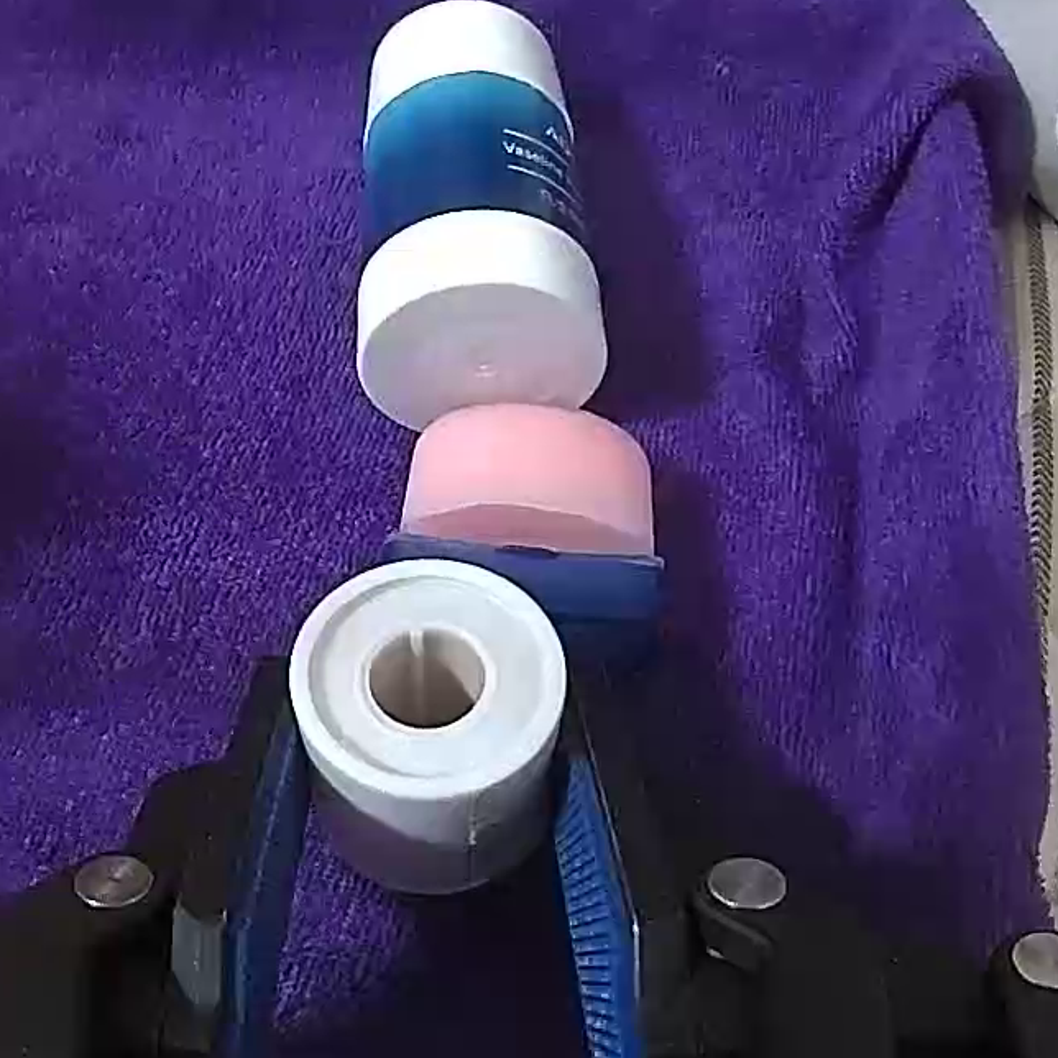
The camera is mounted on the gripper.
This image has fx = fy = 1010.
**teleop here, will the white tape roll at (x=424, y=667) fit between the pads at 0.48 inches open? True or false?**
False

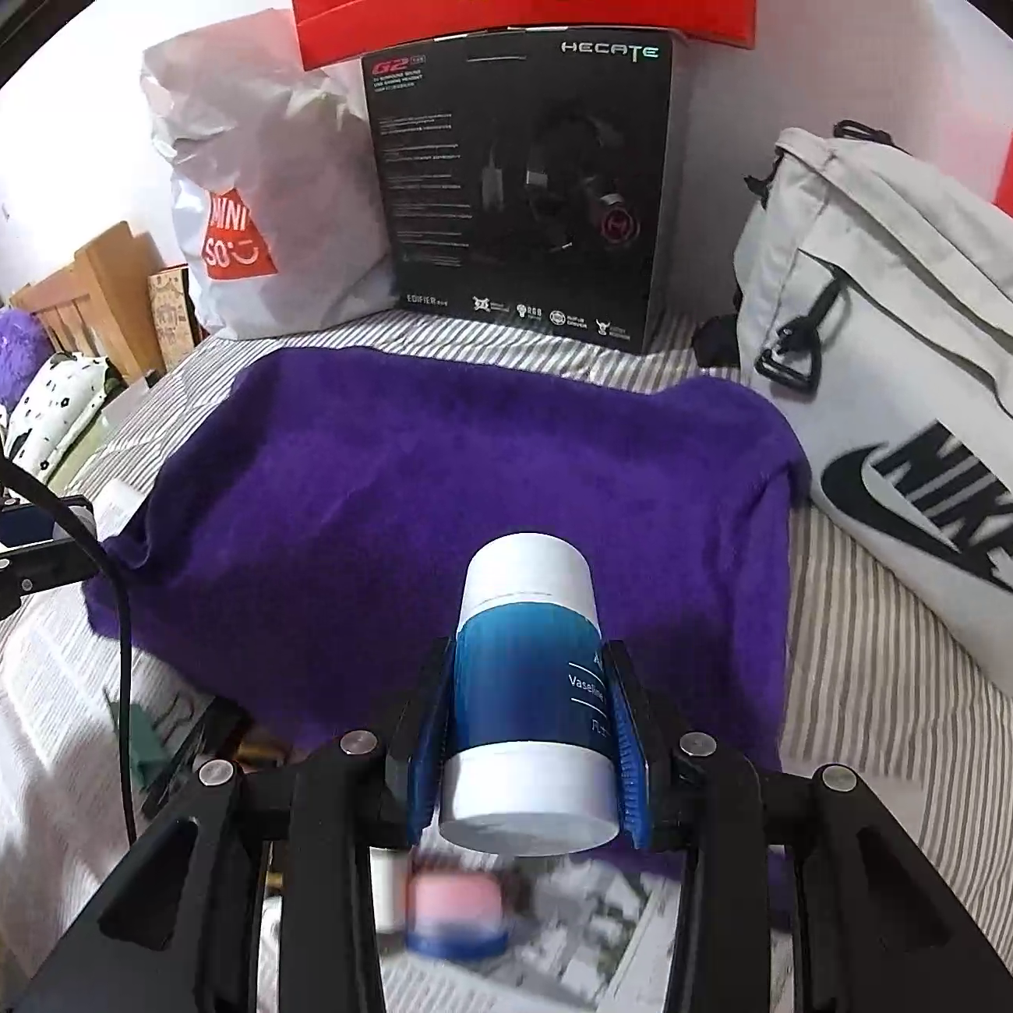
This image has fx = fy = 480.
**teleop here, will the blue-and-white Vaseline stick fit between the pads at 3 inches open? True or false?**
True

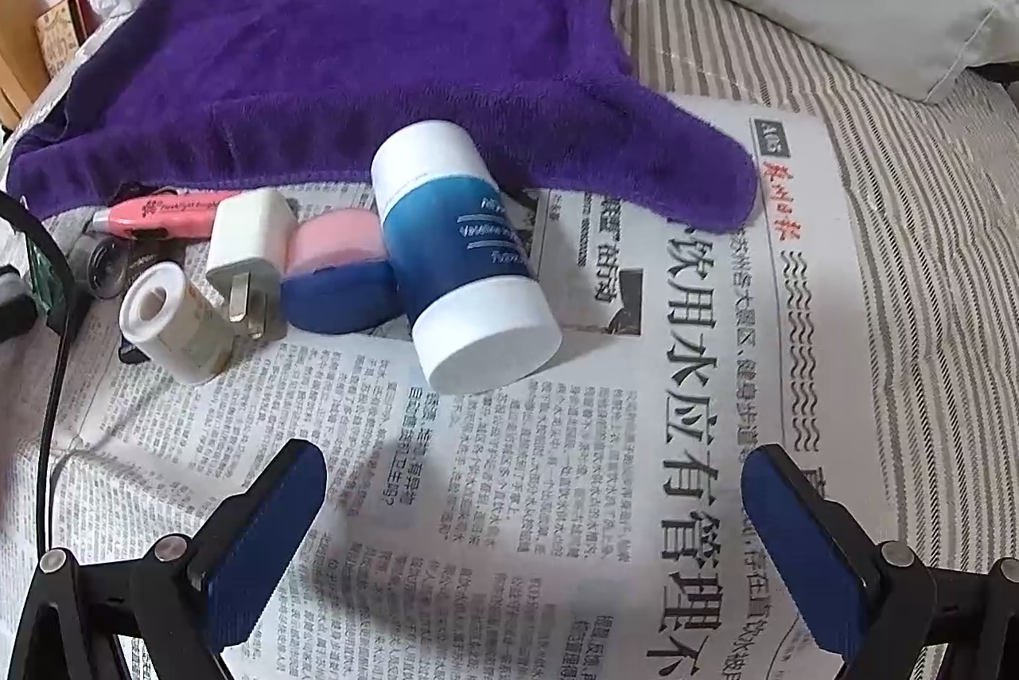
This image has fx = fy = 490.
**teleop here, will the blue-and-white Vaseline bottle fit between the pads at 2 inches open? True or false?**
True

